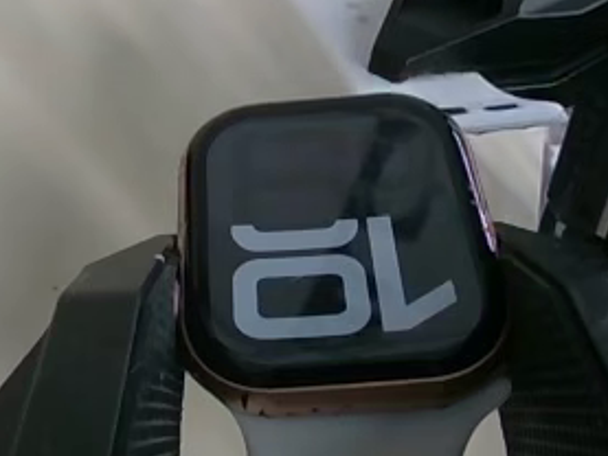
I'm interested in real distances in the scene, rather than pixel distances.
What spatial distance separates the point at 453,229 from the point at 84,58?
0.469 ft

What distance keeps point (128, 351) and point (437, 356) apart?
0.031m

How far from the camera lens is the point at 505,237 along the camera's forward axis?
0.317 feet

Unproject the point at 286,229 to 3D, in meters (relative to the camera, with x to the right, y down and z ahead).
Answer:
(-0.002, 0.000, 0.095)

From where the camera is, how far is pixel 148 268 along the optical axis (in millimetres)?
89

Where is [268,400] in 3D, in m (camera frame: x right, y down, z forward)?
(-0.004, 0.017, 0.088)

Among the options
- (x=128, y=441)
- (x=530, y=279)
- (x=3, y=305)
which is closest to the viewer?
(x=128, y=441)

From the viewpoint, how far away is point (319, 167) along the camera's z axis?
101 millimetres

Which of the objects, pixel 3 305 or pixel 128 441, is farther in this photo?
pixel 3 305

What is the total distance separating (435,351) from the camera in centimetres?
8.7

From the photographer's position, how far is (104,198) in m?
0.198

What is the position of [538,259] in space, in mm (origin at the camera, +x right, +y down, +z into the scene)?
(23, 3, 87)

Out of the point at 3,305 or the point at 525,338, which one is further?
the point at 3,305

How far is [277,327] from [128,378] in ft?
0.072

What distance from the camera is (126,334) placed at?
0.076 m

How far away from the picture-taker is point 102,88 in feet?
0.696

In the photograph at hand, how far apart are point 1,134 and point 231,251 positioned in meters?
0.108

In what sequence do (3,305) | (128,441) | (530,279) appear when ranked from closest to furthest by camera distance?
(128,441) → (530,279) → (3,305)

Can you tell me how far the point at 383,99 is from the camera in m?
0.109

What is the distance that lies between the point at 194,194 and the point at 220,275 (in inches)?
0.46

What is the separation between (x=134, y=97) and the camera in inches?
8.68

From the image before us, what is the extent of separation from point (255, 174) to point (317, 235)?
0.037 feet

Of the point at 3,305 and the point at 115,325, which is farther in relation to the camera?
the point at 3,305
